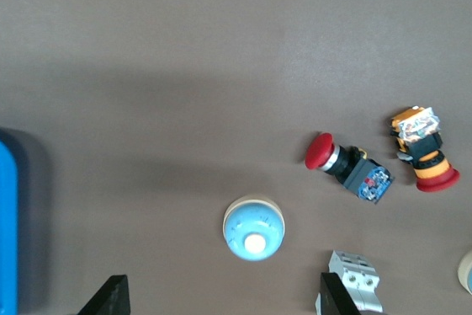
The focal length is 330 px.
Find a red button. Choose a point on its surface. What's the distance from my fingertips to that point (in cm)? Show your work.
Where the fingertips would meet: at (224, 279), depth ≈ 16.4 cm
Red button: at (320, 152), depth ≈ 29.5 cm
Ahead = object depth - fingertip depth = 29.5 - 16.4 = 13.1 cm
Right of the fingertips ≈ 7.8 cm
Down from the fingertips ≈ -6.7 cm
Total distance = √(ahead² + right² + down²) = √(13.1² + 7.8² + (-6.7)²) = 16.7 cm
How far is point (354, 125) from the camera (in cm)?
31.8
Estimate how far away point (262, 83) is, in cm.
30.9
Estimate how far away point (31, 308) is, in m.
0.378
